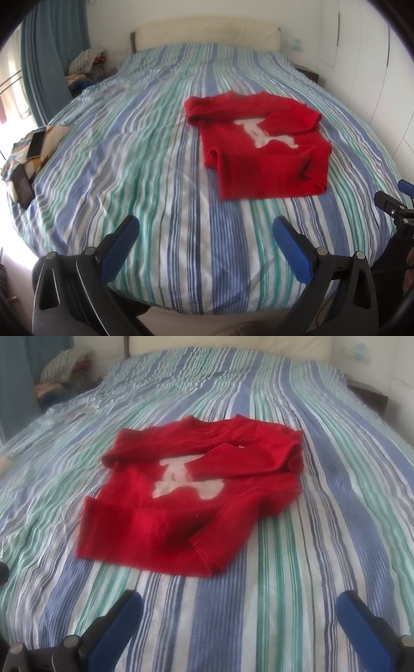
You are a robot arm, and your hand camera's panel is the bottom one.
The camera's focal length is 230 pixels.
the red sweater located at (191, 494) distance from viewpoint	13 inches
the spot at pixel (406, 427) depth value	47 inches
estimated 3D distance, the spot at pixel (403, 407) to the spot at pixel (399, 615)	77 inches
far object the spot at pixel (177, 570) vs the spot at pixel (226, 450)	the spot at pixel (226, 450)
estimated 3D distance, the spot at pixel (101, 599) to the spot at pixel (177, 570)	4 inches
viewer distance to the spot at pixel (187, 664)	7 inches
